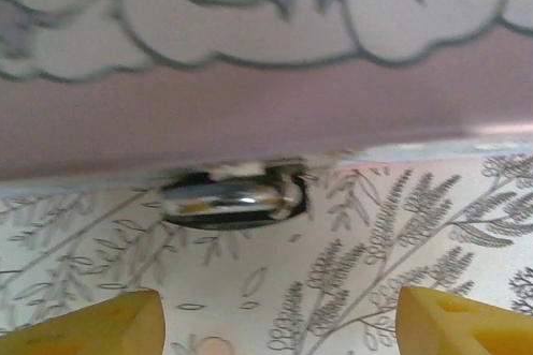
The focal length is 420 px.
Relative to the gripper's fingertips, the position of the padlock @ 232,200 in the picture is higher.
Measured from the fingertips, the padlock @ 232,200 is 3.6 centimeters away.
